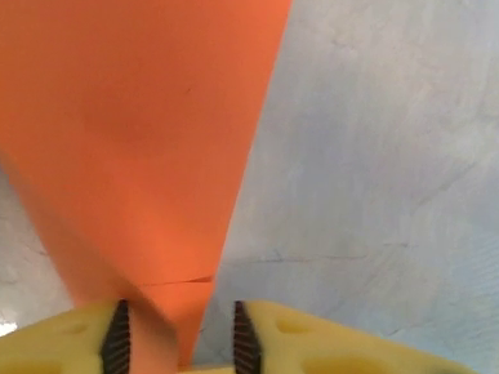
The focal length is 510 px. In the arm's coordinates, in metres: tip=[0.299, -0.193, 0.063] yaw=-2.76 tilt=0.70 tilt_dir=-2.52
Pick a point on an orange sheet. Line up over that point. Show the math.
Orange sheet: pixel (108, 13)
Spot straight below the gripper: (67, 237)
Error right in the picture ~ 0.013 m
Error up in the picture ~ 0.053 m
Picture right, in the arm's axes = (cos(yaw), sin(yaw)) = (cos(-2.76), sin(-2.76)) = (-0.928, -0.372)
Picture up, in the arm's axes = (-sin(yaw), cos(yaw)) = (0.372, -0.928)
Move = error right * picture right + error up * picture up = 0.013 * (-0.928, -0.372) + 0.053 * (0.372, -0.928) = (0.008, -0.054) m
Goal = tip + move = (0.299, -0.193) + (0.008, -0.054) = (0.307, -0.247) m
Distance to move = sqrt(0.008**2 + (-0.054)**2) = 0.055 m
Lined up already (within 0.02 m)? 0.055 >= 0.02, so no
